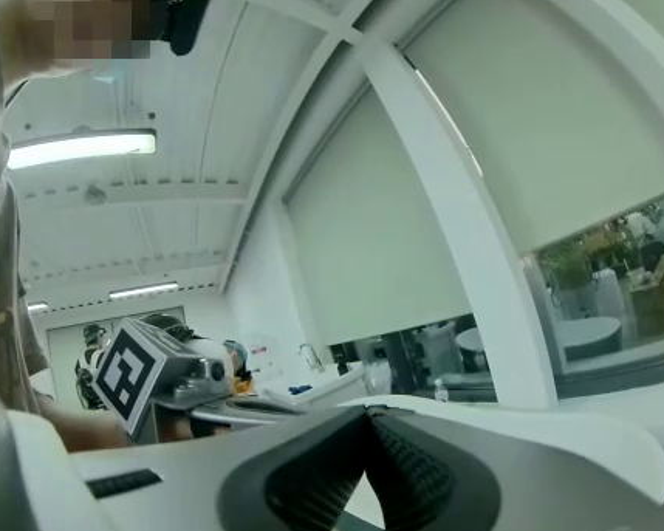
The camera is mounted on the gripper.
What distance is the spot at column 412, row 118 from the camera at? Its depth is about 39 in.
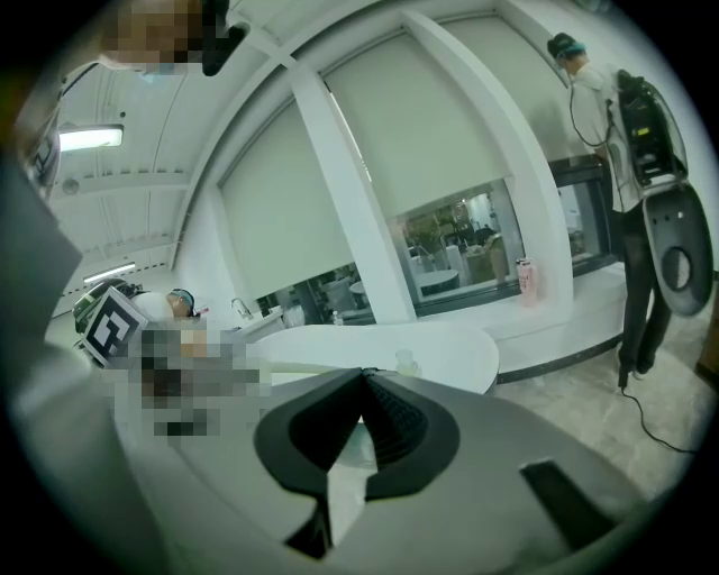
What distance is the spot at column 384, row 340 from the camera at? Its depth is about 38 in.
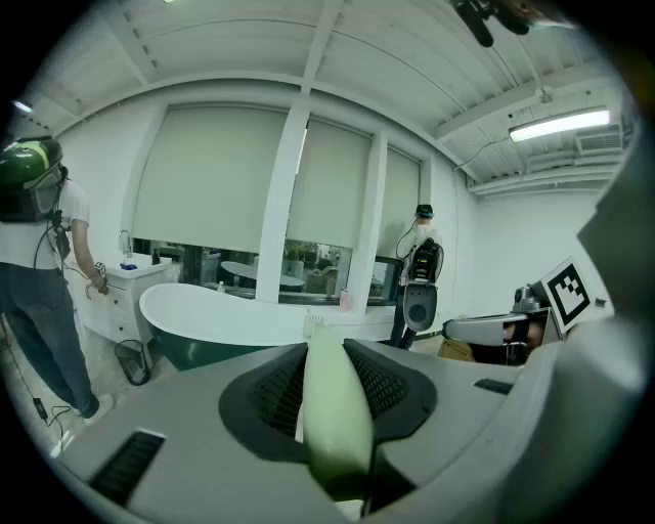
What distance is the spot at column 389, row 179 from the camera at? Its depth is about 68 in.
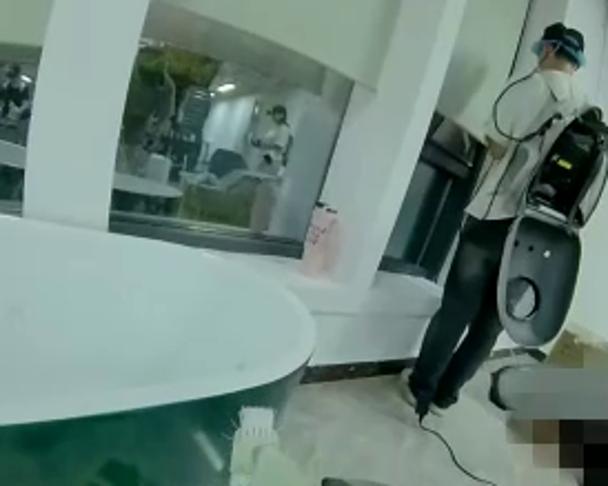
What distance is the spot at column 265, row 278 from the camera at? Its depth is about 31 in.
